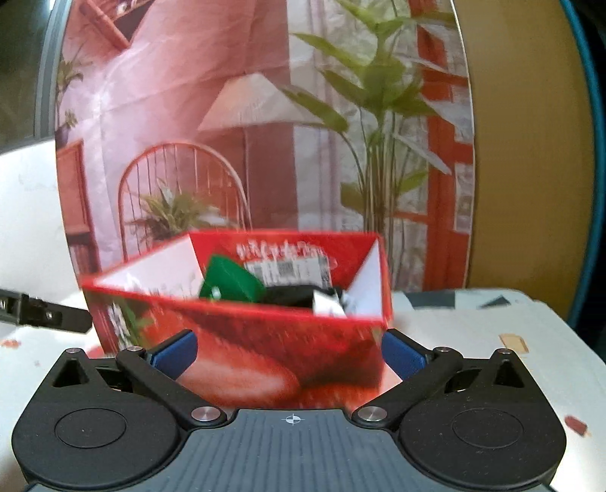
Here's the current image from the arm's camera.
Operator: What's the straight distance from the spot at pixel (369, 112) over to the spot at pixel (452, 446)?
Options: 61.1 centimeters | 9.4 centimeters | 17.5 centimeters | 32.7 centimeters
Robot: 61.1 centimeters
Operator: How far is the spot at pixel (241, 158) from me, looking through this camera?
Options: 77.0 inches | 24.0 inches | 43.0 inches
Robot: 24.0 inches
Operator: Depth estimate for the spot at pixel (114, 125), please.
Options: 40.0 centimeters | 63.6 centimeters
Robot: 63.6 centimeters
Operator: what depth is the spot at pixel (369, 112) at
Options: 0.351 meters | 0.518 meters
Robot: 0.518 meters
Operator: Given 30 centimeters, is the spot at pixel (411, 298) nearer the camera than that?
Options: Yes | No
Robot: No
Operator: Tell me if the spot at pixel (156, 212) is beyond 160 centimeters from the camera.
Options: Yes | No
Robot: No
